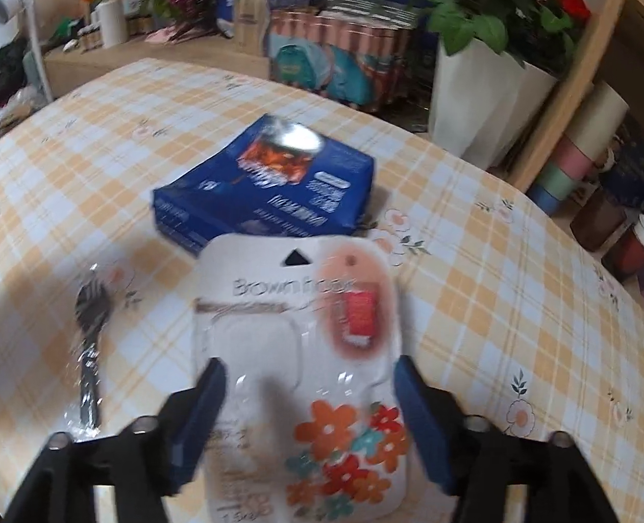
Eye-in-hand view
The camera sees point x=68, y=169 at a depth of 26 centimeters.
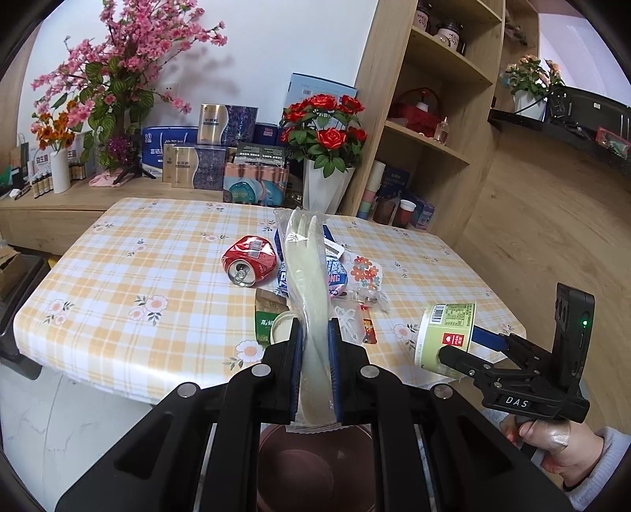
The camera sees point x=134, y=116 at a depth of 71 centimeters.
